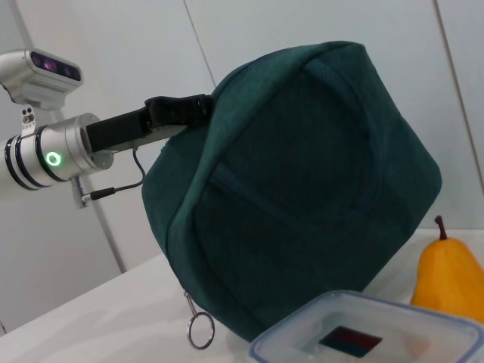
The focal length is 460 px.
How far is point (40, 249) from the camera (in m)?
1.221
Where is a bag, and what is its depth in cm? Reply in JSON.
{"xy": [302, 197], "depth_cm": 34.0}
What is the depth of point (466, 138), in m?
0.458
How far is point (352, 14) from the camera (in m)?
0.492
